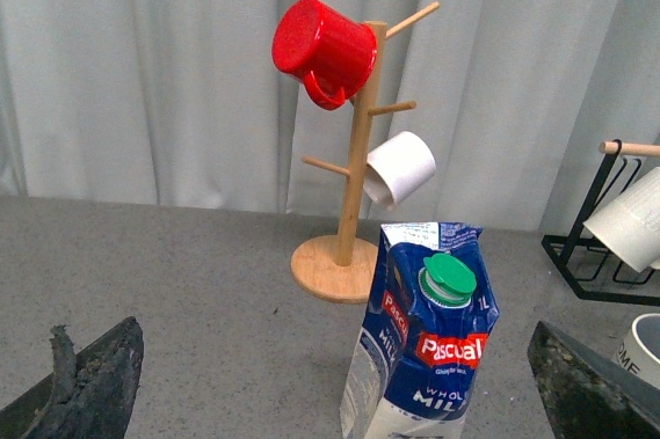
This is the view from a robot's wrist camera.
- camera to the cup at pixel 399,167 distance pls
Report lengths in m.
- 0.507 m
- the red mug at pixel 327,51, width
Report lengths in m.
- 0.092 m
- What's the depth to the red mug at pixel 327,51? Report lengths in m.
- 0.390 m
